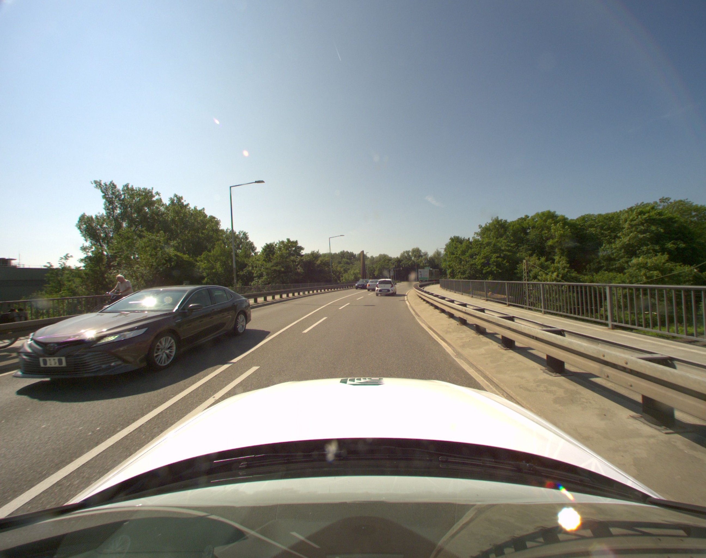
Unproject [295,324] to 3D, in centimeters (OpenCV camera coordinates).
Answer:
(-219, 164, 920)

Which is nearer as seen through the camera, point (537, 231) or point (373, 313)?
point (373, 313)

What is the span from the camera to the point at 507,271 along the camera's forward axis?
5727 cm

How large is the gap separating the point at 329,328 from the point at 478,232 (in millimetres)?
75711

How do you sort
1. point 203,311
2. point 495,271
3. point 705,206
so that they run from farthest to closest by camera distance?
point 705,206 → point 495,271 → point 203,311

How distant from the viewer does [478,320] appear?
5.63 m

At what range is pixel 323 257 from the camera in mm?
47446

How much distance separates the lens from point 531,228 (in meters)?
76.0

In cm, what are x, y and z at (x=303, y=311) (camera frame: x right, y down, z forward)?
(-273, 167, 1322)

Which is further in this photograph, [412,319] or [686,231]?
[686,231]

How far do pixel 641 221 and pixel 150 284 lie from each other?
92.5 metres

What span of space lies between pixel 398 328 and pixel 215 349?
197 inches

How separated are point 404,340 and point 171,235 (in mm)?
74247

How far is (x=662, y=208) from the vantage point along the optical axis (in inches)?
2050

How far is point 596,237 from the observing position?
62.5 metres

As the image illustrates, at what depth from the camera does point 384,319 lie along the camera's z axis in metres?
10.2

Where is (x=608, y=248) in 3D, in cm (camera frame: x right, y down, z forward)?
(5456, -610, 5747)

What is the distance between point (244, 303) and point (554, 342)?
7.41m

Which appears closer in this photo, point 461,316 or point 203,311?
point 203,311

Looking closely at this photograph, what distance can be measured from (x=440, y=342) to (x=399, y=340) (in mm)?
967

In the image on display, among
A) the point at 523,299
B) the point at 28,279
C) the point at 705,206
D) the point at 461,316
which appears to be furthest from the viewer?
the point at 28,279

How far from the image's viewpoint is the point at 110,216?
194 ft

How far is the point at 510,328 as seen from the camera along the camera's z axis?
14.1 feet
